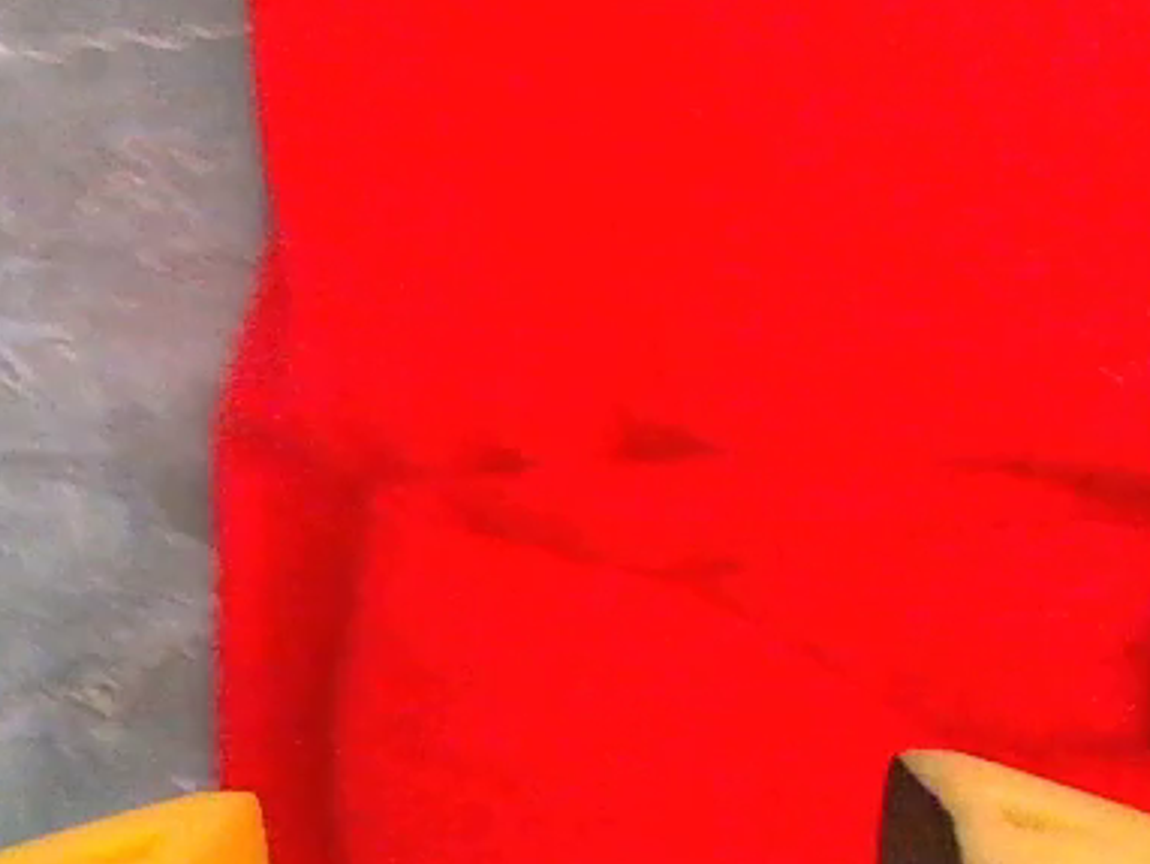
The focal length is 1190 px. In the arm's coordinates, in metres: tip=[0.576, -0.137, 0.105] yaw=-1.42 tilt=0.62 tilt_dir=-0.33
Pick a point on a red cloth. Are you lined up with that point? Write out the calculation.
Red cloth: pixel (901, 182)
Spot straight below the gripper: (416, 685)
Error right in the picture ≈ 0.078 m
Error up in the picture ≈ 0.073 m
Picture right, in the arm's axes = (cos(yaw), sin(yaw)) = (cos(-1.42), sin(-1.42)) = (0.150, -0.989)
Picture up, in the arm's axes = (-sin(yaw), cos(yaw)) = (0.989, 0.150)
Move = error right · picture right + error up · picture up = 0.078 · (0.150, -0.989) + 0.073 · (0.989, 0.150) = (0.084, -0.066) m
Goal = tip + move = (0.576, -0.137) + (0.084, -0.066) = (0.660, -0.203) m
Distance to move = √(0.084² + (-0.066)²) = 0.107 m
Lined up (within 0.02 m)? 0.107 ≥ 0.02, so no
